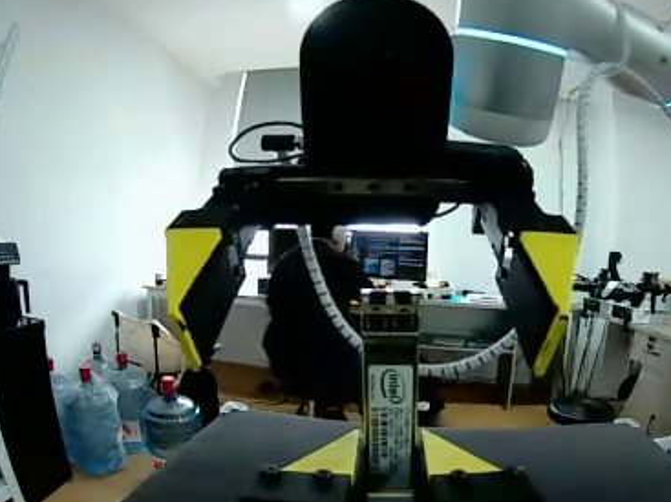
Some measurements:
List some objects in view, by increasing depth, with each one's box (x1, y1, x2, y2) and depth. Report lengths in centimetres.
1. blue plastic water bottle: [68, 365, 126, 476], 120.5 cm
2. blue plastic water bottle: [141, 376, 201, 469], 123.8 cm
3. blue plastic water bottle: [106, 350, 152, 453], 149.2 cm
4. black office chair: [547, 361, 642, 425], 150.8 cm
5. computer monitor: [351, 230, 428, 283], 268.6 cm

